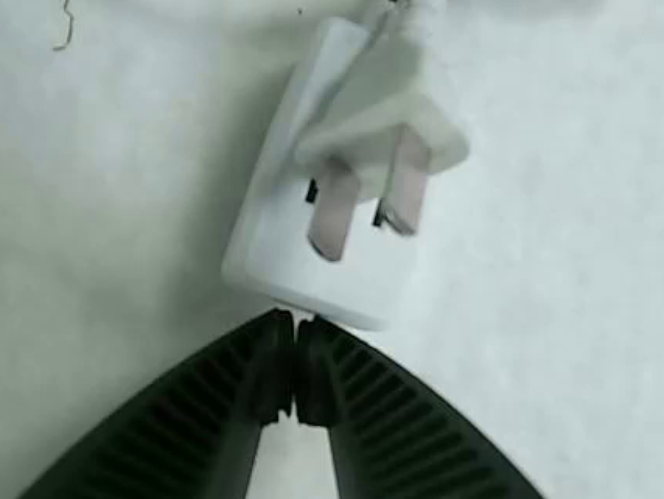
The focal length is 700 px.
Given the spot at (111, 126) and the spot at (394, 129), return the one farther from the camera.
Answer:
The spot at (111, 126)
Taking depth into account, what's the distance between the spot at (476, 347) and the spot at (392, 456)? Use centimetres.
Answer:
About 5.4 cm
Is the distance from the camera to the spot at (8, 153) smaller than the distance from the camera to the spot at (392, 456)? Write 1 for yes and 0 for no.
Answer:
0
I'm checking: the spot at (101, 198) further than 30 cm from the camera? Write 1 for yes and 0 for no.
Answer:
0
